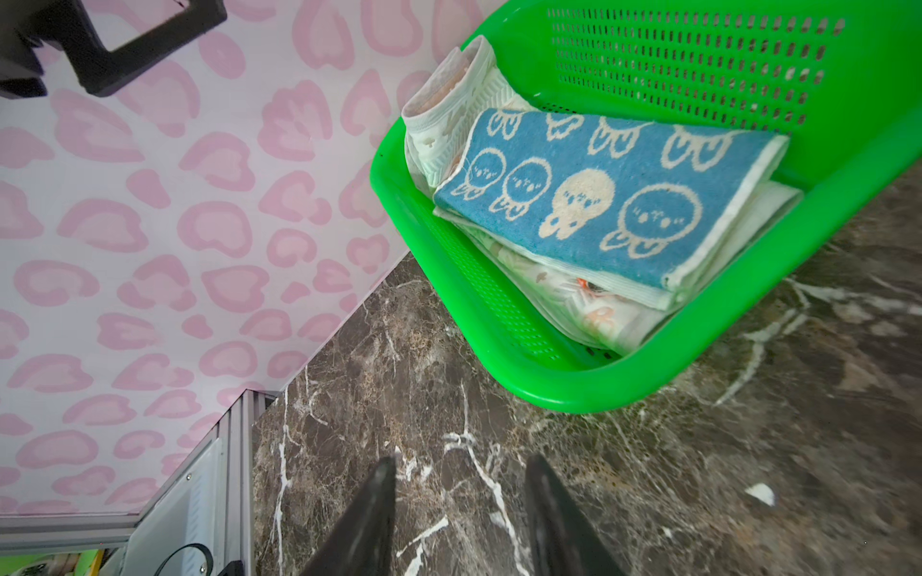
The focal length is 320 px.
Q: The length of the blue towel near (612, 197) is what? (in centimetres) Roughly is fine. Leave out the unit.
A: 26
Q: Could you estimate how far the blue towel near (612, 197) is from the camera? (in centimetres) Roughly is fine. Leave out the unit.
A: 25
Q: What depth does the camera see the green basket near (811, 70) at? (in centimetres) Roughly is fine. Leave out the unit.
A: 19
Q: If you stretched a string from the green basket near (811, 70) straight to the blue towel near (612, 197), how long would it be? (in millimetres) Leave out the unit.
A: 117
